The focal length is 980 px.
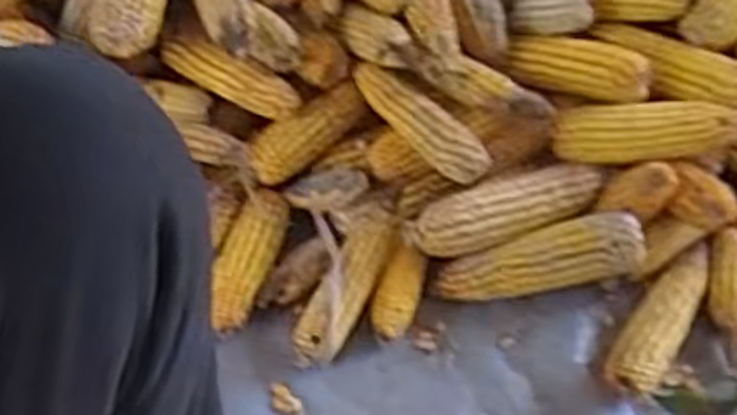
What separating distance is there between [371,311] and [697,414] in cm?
25.3

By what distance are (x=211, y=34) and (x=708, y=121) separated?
14.92 inches

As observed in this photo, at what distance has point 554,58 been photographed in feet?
2.542

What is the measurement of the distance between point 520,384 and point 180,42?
359 mm

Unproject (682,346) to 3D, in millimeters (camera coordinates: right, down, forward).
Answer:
(238, 105, 740)

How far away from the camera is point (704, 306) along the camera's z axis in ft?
2.468

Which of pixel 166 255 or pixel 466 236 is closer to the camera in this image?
pixel 166 255

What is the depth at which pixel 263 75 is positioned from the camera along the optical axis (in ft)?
2.435

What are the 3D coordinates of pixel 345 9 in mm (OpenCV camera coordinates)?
(-17, -153, 759)

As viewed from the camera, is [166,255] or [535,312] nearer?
[166,255]

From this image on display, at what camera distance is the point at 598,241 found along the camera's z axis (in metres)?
0.730

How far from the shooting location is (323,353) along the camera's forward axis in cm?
73.0

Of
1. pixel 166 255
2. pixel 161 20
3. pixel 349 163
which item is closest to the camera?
pixel 166 255

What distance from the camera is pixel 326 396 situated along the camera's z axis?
2.388 feet

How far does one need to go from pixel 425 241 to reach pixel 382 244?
0.115 ft

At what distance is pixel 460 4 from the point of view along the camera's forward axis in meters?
0.756

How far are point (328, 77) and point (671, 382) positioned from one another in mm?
349

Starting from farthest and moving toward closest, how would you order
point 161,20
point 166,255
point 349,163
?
point 349,163 → point 161,20 → point 166,255

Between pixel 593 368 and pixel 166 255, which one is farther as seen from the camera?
pixel 593 368

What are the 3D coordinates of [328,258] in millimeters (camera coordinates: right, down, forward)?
(-31, 40, 758)

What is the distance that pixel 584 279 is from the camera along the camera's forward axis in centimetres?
74.0

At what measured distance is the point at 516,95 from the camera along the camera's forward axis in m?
0.750

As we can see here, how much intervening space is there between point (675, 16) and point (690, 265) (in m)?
0.198
